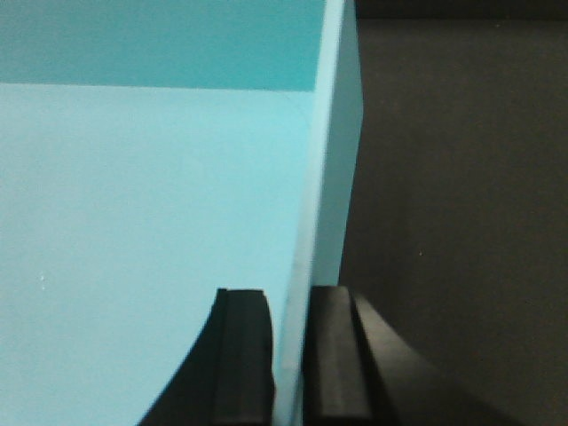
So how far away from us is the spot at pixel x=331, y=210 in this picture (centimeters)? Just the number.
15.9
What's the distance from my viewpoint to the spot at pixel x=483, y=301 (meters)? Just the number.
0.462
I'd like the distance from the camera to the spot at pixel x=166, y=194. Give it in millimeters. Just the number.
227
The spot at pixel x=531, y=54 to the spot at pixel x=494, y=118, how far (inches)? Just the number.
6.2
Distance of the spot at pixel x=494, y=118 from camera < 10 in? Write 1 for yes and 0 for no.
0
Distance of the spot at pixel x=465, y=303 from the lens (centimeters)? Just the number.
46.4
